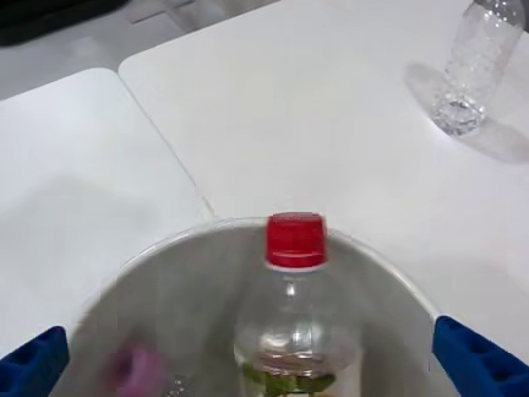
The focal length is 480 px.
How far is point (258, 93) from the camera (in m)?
0.690
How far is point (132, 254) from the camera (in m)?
0.533
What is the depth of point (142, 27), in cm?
213.7
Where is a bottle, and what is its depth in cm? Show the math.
Pixel: (483, 44)
Edge pixels: (456, 40), (508, 62)
Size in pixels = √((508 - 456)² + (62 - 40)²) = 56 px
Physical size ≈ 6.4 cm
Distance from the camera = focal length × physical size / size in pixels = 480 × 6.4 / 56 = 54.9 cm
